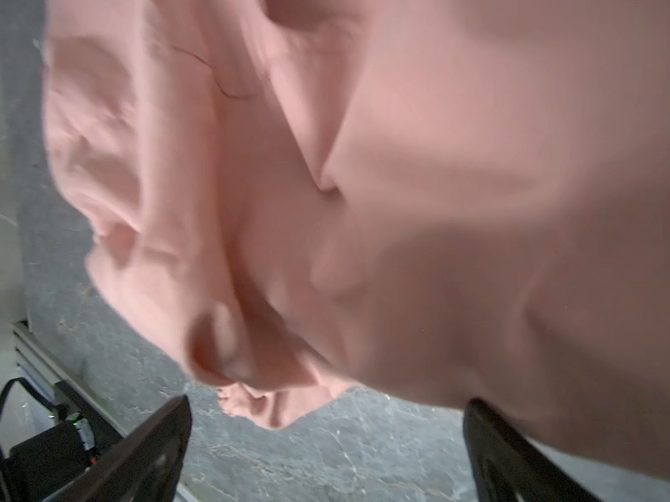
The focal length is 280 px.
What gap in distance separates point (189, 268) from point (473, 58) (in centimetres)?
11.7

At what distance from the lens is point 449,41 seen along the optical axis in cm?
9.3

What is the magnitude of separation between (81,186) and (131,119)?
3.5 cm

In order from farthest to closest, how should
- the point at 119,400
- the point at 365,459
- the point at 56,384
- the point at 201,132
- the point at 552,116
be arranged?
the point at 56,384
the point at 119,400
the point at 365,459
the point at 201,132
the point at 552,116

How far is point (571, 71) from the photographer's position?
85mm

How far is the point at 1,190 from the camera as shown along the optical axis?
1.420 feet

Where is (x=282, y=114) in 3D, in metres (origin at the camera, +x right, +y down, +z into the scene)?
(-0.023, -0.055, 0.120)

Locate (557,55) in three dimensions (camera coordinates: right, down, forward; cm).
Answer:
(6.7, -5.5, 8.5)

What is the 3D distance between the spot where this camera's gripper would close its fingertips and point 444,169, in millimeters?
87

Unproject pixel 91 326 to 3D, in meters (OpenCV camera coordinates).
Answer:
(-0.280, 0.081, 0.321)

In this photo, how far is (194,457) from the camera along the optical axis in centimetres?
24.2

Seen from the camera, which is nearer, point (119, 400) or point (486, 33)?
point (486, 33)

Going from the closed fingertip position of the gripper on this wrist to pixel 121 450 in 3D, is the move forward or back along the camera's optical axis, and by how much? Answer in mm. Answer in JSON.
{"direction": "back", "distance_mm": 27}

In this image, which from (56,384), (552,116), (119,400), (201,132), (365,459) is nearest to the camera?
(552,116)

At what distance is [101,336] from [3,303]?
34.1 centimetres

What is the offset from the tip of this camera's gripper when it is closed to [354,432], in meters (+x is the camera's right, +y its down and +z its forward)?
(0.013, 0.045, 0.064)

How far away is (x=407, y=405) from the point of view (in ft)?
0.462

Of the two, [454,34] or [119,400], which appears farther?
[119,400]

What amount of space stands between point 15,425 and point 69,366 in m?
0.286

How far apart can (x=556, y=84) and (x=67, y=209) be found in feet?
1.441

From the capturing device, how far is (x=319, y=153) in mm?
115

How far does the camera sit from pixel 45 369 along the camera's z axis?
41.5 centimetres

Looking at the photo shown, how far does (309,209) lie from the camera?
118mm

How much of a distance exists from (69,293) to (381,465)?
0.403 meters

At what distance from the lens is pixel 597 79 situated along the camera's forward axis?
8.3cm

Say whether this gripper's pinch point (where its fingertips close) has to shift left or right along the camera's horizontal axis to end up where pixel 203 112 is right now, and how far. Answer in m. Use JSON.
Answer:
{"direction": "left", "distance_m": 0.050}
